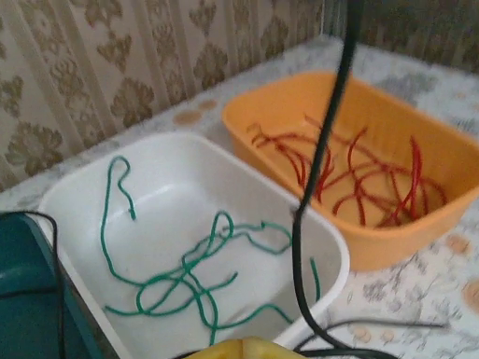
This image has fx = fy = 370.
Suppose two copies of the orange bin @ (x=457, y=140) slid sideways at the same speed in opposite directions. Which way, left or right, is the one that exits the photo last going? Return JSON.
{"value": "left"}

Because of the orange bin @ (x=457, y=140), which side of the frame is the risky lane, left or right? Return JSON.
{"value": "right"}

